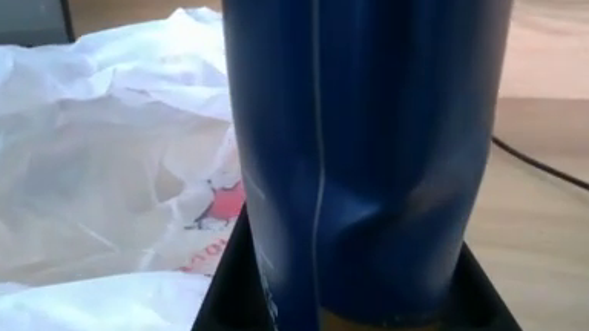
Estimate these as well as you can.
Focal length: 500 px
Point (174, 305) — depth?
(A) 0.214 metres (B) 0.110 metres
A

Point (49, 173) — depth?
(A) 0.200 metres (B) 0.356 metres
B

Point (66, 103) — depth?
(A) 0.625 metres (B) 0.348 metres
B

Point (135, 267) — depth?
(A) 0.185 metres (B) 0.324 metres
B

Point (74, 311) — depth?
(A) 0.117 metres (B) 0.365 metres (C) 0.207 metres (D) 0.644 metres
C

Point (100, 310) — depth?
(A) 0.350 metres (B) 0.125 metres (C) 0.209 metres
C

